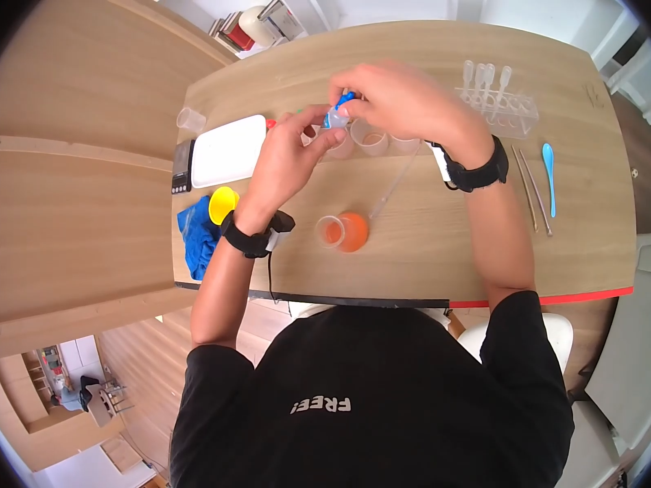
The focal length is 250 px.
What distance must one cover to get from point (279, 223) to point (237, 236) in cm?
6.5

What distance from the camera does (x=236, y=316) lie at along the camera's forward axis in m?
0.34

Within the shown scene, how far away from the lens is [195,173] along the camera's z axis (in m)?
0.51

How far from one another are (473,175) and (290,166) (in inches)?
7.12

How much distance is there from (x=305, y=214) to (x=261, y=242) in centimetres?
15.6

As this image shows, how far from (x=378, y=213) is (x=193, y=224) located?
40.2 cm

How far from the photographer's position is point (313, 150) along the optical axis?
0.869 ft

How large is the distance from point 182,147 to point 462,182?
24.35 inches

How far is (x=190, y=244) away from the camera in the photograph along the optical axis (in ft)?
1.64

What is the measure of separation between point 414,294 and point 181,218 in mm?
533

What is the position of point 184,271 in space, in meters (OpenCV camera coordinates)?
(-0.352, 0.068, 0.551)

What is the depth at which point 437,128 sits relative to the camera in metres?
0.17

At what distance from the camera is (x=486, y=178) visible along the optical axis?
0.584ft

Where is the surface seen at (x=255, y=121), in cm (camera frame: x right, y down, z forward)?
(-14.1, -24.7, 44.5)

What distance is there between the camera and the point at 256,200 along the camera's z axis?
0.26 meters

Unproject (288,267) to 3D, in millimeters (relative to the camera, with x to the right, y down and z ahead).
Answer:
(-67, 43, 451)

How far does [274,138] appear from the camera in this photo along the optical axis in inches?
9.70

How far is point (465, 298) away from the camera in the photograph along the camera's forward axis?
0.36 m
